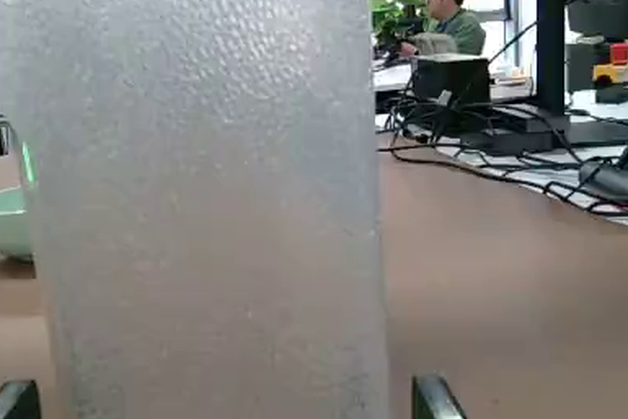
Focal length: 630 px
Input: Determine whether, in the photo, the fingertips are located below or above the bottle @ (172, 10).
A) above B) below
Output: B
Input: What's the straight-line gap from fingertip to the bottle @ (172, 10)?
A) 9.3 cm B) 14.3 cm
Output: A
